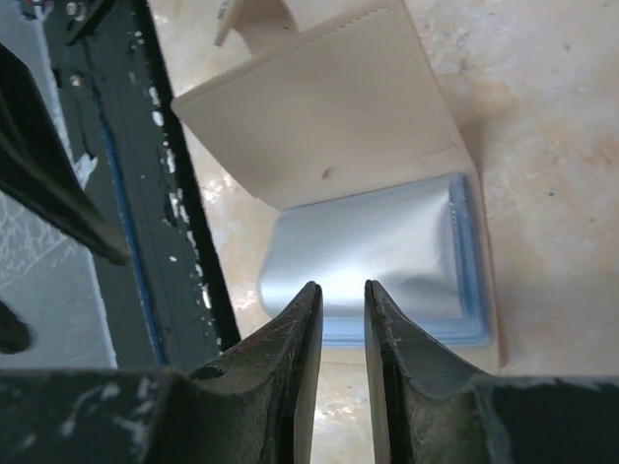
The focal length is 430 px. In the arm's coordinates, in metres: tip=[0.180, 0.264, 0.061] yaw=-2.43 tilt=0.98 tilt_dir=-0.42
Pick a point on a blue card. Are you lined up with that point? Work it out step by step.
Blue card: at (471, 277)
Where the gripper would land, going straight down: (392, 277)
Gap right in the image ≈ 0.034 m
Gap up in the image ≈ 0.003 m
Image right, in the arm's axes = (cos(yaw), sin(yaw)) = (cos(-2.43), sin(-2.43)) = (-0.757, -0.653)
Image up, in the arm's axes = (-sin(yaw), cos(yaw)) = (0.653, -0.757)
Move = gap right * image right + gap up * image up = 0.034 * (-0.757, -0.653) + 0.003 * (0.653, -0.757) = (-0.024, -0.024) m
New position = tip + move = (0.180, 0.264) + (-0.024, -0.024) = (0.156, 0.240) m
Length of the move = sqrt((-0.024)^2 + (-0.024)^2) = 0.034 m
Lined up (within 0.02 m)? 0.034 >= 0.02, so no
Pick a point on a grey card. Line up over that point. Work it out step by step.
Grey card: at (370, 252)
Where the gripper would land, going straight down: (392, 277)
Gap right in the image ≈ -0.011 m
Gap up in the image ≈ 0.011 m
Image right, in the arm's axes = (cos(yaw), sin(yaw)) = (cos(-2.43), sin(-2.43)) = (-0.757, -0.653)
Image up, in the arm's axes = (-sin(yaw), cos(yaw)) = (0.653, -0.757)
Move = gap right * image right + gap up * image up = -0.011 * (-0.757, -0.653) + 0.011 * (0.653, -0.757) = (0.016, -0.001) m
New position = tip + move = (0.180, 0.264) + (0.016, -0.001) = (0.196, 0.263) m
Length of the move = sqrt(0.016^2 + (-0.001)^2) = 0.016 m
Lined up already (within 0.02 m)? 0.016 < 0.02, so yes
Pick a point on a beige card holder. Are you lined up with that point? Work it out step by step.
Beige card holder: at (330, 109)
Where the gripper would land, going straight down: (392, 277)
Gap right in the image ≈ -0.011 m
Gap up in the image ≈ 0.066 m
Image right, in the arm's axes = (cos(yaw), sin(yaw)) = (cos(-2.43), sin(-2.43)) = (-0.757, -0.653)
Image up, in the arm's axes = (-sin(yaw), cos(yaw)) = (0.653, -0.757)
Move = gap right * image right + gap up * image up = -0.011 * (-0.757, -0.653) + 0.066 * (0.653, -0.757) = (0.051, -0.043) m
New position = tip + move = (0.180, 0.264) + (0.051, -0.043) = (0.231, 0.221) m
Length of the move = sqrt(0.051^2 + (-0.043)^2) = 0.067 m
Lined up (within 0.02 m)? 0.067 >= 0.02, so no
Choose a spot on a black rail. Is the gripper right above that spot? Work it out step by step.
Black rail: at (158, 208)
Where the gripper would land, going straight down: (392, 277)
Gap right in the image ≈ -0.183 m
Gap up in the image ≈ 0.033 m
Image right, in the arm's axes = (cos(yaw), sin(yaw)) = (cos(-2.43), sin(-2.43)) = (-0.757, -0.653)
Image up, in the arm's axes = (-sin(yaw), cos(yaw)) = (0.653, -0.757)
Move = gap right * image right + gap up * image up = -0.183 * (-0.757, -0.653) + 0.033 * (0.653, -0.757) = (0.160, 0.095) m
New position = tip + move = (0.180, 0.264) + (0.160, 0.095) = (0.340, 0.359) m
Length of the move = sqrt(0.160^2 + 0.095^2) = 0.186 m
Lined up (within 0.02 m)? 0.186 >= 0.02, so no
